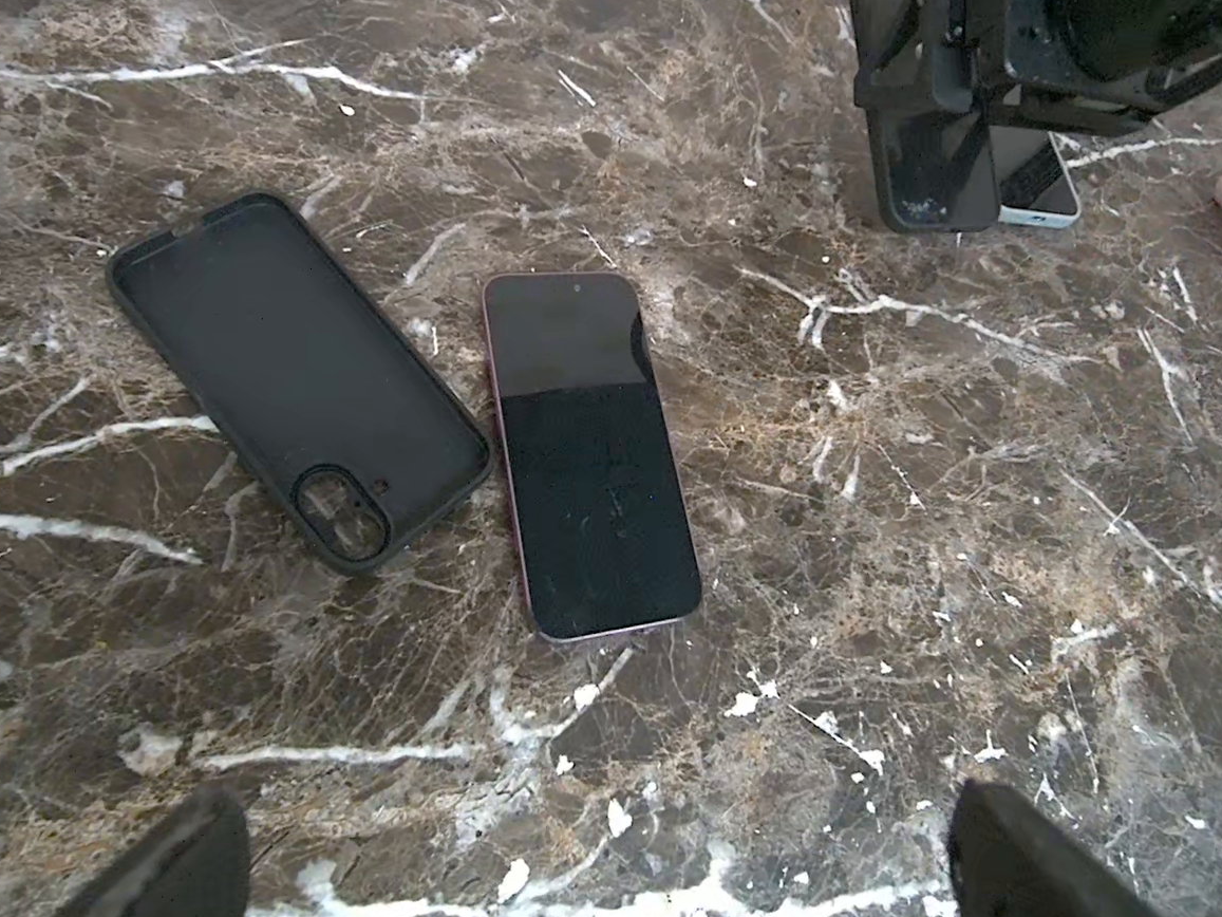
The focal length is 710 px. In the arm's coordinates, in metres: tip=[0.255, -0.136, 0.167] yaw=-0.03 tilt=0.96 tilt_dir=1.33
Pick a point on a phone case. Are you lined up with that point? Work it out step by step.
Phone case: pixel (299, 377)
Where the gripper would land, going straight down: (453, 825)
Gap right in the picture ≈ -0.071 m
Gap up in the picture ≈ 0.143 m
Picture right, in the arm's axes = (cos(yaw), sin(yaw)) = (cos(-0.03), sin(-0.03)) = (1.000, -0.030)
Picture up, in the arm's axes = (-sin(yaw), cos(yaw)) = (0.030, 1.000)
Move = gap right · picture right + gap up · picture up = -0.071 · (1.000, -0.030) + 0.143 · (0.030, 1.000) = (-0.067, 0.145) m
New position = tip + move = (0.255, -0.136) + (-0.067, 0.145) = (0.188, 0.009) m
Distance to move = √((-0.067)² + 0.145²) = 0.160 m
Lined up (within 0.02 m)? 0.160 ≥ 0.02, so no
